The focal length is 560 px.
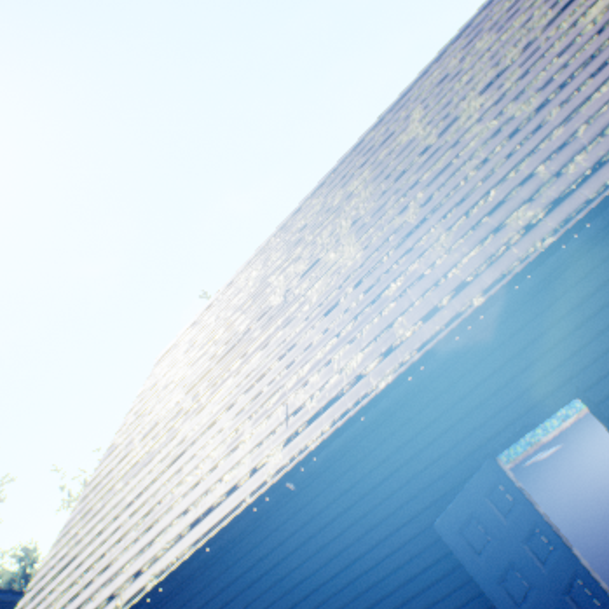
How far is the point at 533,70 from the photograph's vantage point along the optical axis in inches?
287

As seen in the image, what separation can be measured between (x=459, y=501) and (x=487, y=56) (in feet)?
22.8

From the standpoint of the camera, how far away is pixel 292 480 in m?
6.53

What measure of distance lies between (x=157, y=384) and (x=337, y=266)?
6.29 meters

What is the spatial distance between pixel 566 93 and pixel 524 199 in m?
1.63

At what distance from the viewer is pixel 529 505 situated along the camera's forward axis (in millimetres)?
5753

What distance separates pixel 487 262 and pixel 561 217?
872mm

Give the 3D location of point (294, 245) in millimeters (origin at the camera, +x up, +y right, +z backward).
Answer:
(1225, -182, -11119)

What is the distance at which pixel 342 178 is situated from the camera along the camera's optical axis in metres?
11.0

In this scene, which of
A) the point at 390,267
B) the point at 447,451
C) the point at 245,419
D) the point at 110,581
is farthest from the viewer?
the point at 110,581

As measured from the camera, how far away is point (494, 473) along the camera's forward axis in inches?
228

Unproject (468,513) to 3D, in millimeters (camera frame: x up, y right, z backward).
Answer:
(-1968, 1575, -5392)

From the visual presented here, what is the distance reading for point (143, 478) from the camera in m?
10.4

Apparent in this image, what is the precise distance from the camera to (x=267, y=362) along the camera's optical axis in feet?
29.3

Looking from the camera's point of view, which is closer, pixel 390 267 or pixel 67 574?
pixel 390 267

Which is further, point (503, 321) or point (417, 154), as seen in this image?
point (417, 154)

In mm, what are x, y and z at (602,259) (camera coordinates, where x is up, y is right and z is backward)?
(453, 2895, -5247)

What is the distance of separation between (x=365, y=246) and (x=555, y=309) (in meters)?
3.47

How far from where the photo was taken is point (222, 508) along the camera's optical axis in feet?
24.6

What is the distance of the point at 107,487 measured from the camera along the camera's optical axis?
11844mm

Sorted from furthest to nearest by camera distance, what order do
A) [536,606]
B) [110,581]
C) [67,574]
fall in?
[67,574] > [110,581] > [536,606]

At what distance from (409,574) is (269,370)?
3469mm

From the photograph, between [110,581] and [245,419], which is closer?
[245,419]
